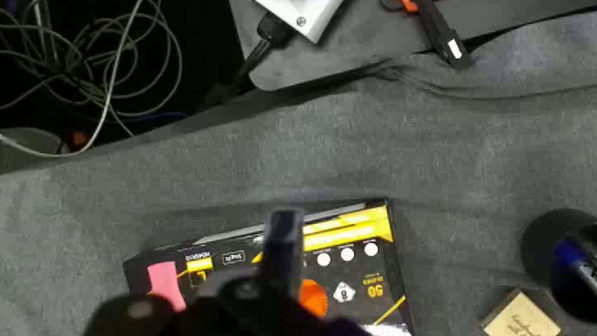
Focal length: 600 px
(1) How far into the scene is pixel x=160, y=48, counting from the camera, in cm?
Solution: 132 centimeters.
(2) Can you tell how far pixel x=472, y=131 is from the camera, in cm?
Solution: 54 centimeters.
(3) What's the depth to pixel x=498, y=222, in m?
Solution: 0.55 meters.
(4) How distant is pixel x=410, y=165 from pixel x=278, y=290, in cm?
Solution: 45 centimeters.
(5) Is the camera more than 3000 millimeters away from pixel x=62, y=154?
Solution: No.
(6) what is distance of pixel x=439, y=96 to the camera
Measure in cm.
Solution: 54 centimeters.
